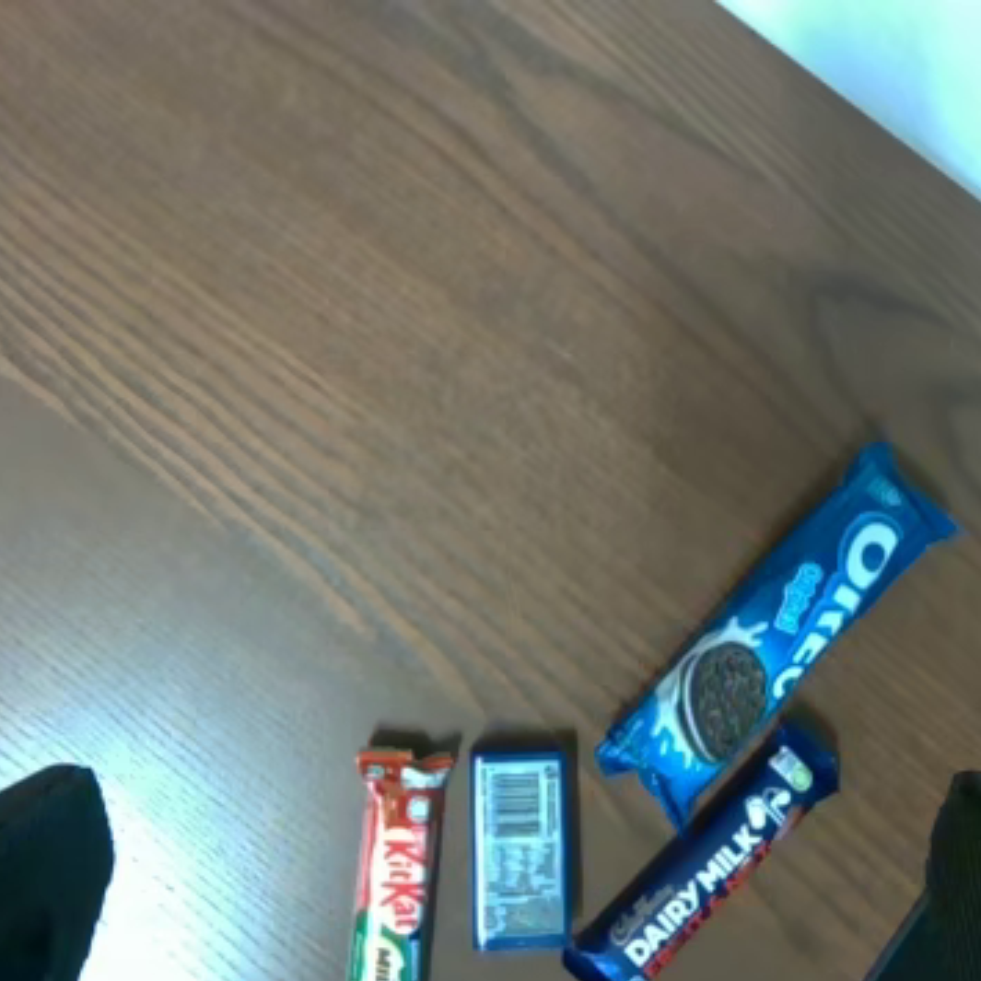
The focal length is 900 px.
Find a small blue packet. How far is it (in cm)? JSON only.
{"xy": [827, 570], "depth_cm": 37.5}
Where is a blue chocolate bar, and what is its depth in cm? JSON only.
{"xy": [620, 951], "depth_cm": 37.0}
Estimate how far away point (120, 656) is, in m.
0.375
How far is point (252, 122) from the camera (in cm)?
41.3
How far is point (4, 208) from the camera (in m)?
0.394
